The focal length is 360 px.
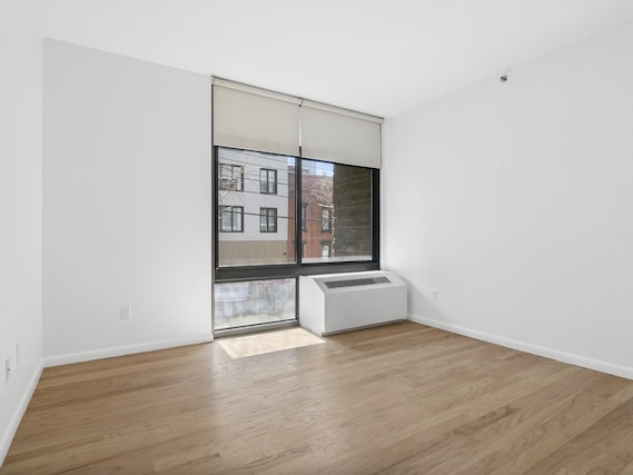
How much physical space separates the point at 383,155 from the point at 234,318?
274 centimetres

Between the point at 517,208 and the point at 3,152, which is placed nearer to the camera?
the point at 3,152

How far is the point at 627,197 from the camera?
8.25 ft

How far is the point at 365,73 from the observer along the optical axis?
336cm

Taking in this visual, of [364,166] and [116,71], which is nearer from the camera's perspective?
[116,71]

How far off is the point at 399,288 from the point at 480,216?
3.99 ft

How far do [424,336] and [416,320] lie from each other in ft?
1.91

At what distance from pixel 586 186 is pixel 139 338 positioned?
12.7 ft

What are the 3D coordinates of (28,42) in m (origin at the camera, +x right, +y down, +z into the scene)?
(-1.82, -1.23, 2.29)

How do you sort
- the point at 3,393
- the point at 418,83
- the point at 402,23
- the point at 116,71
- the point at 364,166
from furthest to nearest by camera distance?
the point at 364,166 → the point at 418,83 → the point at 116,71 → the point at 402,23 → the point at 3,393

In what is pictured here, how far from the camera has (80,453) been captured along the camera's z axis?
171 cm

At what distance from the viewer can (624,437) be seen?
5.89 feet

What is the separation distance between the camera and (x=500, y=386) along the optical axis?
7.89ft

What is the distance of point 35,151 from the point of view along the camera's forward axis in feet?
8.23

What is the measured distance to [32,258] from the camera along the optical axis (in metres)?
2.45

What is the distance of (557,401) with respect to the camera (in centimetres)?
219

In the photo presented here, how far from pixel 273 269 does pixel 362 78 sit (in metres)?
2.14

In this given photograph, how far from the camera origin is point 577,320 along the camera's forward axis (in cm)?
279

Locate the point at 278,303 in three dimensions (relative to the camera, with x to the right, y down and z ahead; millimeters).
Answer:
(-425, 740, 4038)

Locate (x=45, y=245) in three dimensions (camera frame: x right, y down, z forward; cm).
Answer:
(-208, 6, 277)

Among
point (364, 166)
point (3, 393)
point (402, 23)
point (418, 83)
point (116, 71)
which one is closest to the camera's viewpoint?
point (3, 393)

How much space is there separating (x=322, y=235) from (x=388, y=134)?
158 centimetres

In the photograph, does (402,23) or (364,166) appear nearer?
(402,23)
